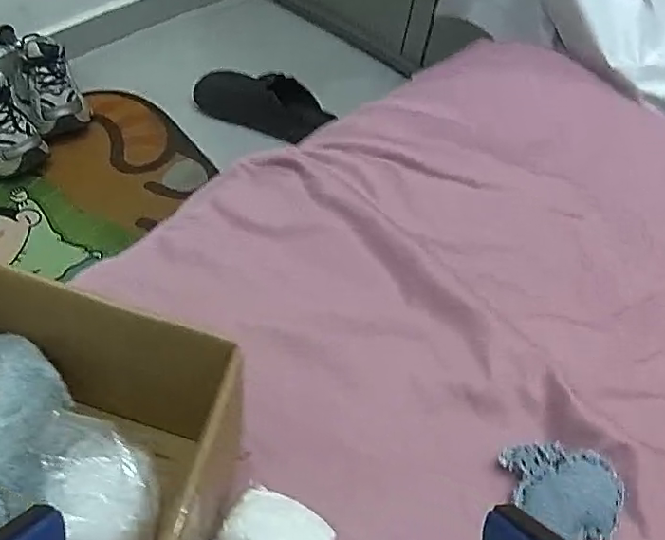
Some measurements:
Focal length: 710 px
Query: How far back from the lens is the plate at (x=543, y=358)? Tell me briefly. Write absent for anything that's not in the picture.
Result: absent
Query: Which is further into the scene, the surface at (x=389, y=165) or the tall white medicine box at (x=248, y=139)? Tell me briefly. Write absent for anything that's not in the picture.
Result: absent
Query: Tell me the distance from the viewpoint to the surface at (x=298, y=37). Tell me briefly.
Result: 1.465 m from the camera.
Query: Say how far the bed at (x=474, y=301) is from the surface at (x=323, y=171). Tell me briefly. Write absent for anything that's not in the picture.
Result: They're about 0.137 m apart.
